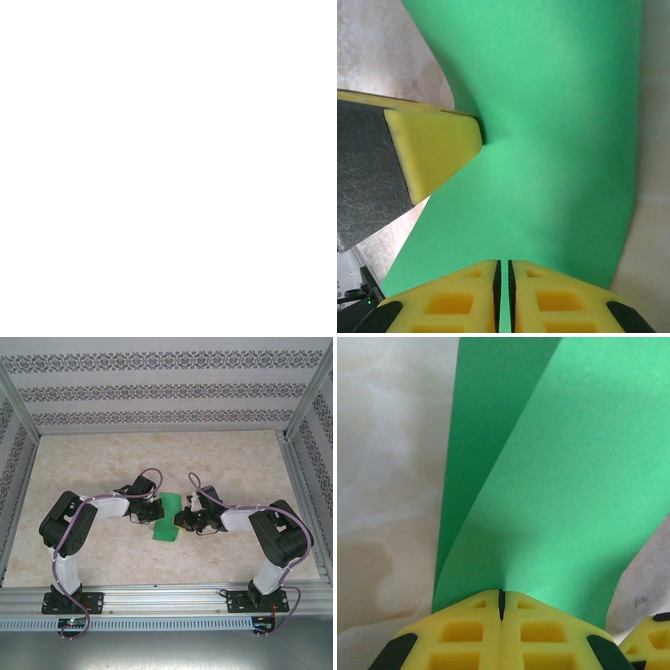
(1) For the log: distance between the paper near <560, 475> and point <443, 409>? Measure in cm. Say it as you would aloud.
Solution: Four centimetres.
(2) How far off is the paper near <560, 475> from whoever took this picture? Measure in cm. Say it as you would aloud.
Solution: Nine centimetres.
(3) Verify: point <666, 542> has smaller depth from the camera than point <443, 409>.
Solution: No.
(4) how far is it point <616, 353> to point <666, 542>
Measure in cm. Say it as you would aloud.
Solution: Twelve centimetres.
